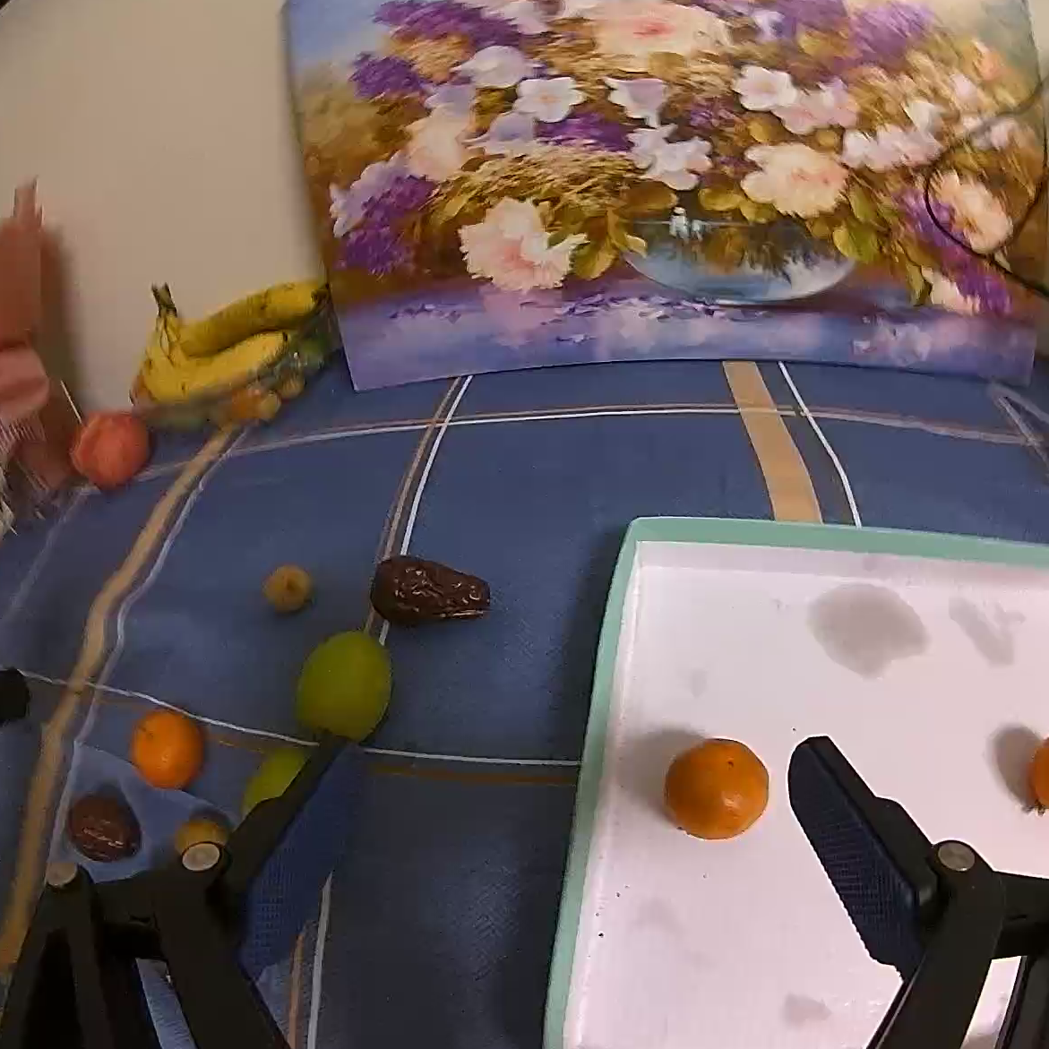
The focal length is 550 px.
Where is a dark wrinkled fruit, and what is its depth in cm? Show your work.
Position in the image: (414, 590)
Edges: (371, 590), (489, 590)
Apparent size = 489 - 371 = 118 px
True size ≈ 5.5 cm
Depth = focal length · true size / apparent size = 550 · 5.5 / 118 = 25.6 cm
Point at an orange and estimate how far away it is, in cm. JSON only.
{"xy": [717, 785], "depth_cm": 16.4}
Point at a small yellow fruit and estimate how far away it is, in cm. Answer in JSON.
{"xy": [289, 586], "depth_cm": 26.0}
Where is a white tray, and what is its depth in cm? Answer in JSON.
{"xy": [717, 991], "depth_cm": 14.3}
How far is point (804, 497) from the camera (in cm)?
26.8
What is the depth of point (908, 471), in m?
0.281
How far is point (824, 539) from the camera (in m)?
0.230
